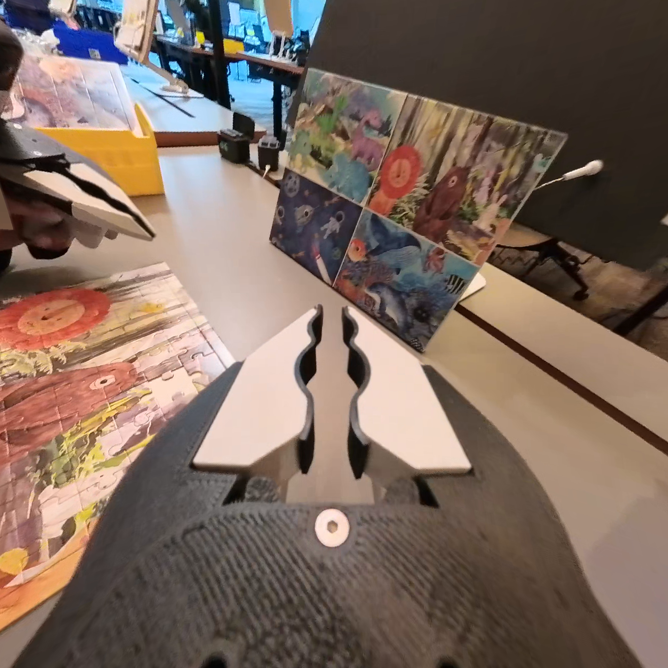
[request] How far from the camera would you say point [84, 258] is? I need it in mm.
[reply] about 366 mm
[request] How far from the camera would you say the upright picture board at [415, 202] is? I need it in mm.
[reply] about 297 mm
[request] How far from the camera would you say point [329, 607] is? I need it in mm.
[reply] about 41 mm
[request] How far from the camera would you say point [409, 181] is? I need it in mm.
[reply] about 296 mm
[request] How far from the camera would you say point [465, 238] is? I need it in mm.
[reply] about 272 mm
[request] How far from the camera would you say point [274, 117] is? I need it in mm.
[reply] about 2891 mm
